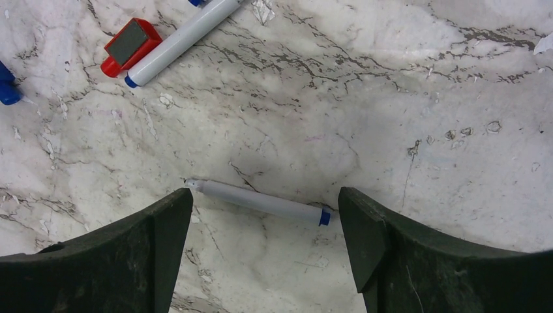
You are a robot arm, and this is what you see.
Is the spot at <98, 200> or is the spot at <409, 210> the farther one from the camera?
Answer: I'd go with the spot at <98, 200>.
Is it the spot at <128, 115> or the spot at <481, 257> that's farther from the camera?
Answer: I think the spot at <128, 115>.
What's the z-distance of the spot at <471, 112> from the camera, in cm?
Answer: Maybe 13.0 cm.
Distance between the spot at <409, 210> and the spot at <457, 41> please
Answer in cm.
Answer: Approximately 8.5 cm.
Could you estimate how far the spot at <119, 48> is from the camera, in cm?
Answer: About 13.6 cm from the camera.
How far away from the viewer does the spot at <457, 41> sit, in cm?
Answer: Estimated at 12.2 cm.
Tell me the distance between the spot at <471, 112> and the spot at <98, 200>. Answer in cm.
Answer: Estimated: 22.0 cm.
